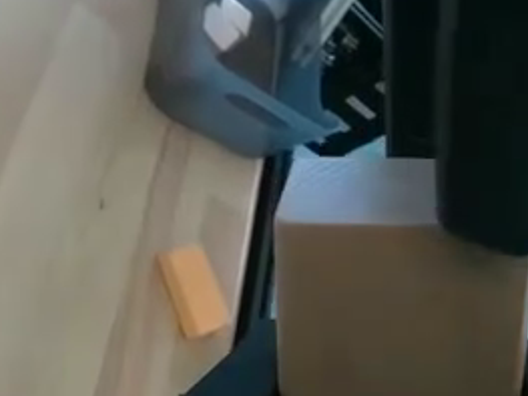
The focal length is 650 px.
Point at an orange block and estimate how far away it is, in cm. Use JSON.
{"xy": [183, 264], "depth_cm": 45.8}
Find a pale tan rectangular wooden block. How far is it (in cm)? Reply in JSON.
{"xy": [402, 300], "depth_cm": 7.7}
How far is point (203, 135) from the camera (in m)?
0.53
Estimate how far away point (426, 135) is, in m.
0.12
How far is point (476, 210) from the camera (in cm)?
7.3
